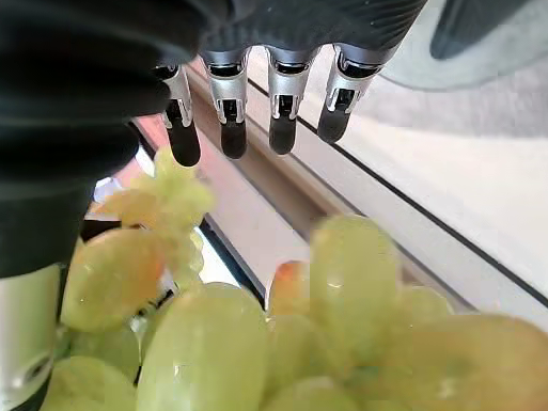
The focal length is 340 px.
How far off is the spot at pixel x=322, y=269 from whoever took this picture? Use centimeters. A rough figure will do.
7 centimeters.

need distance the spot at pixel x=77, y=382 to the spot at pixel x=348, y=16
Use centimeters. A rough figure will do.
Looks like 9 centimeters.

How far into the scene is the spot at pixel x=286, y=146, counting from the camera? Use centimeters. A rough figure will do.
It's about 19 centimeters away.

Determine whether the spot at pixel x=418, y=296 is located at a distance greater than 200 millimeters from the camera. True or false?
false

